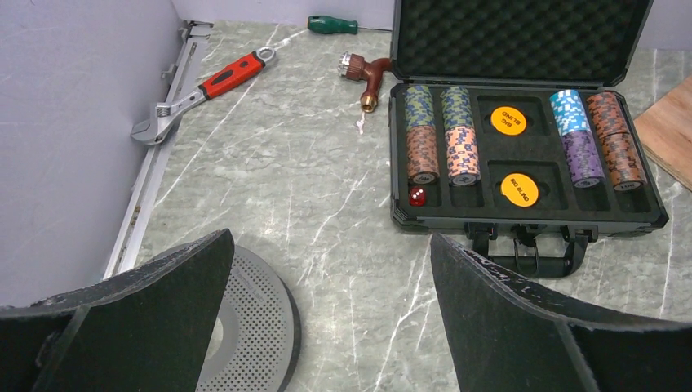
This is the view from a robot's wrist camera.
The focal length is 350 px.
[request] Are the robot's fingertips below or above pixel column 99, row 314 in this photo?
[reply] Above.
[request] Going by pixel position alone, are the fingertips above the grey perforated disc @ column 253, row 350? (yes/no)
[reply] Yes.
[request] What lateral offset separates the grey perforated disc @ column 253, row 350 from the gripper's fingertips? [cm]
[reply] 8.5 cm left.
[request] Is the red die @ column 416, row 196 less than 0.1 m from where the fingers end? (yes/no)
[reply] No.
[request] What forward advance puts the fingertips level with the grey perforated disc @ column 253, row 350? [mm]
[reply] About 21 mm.
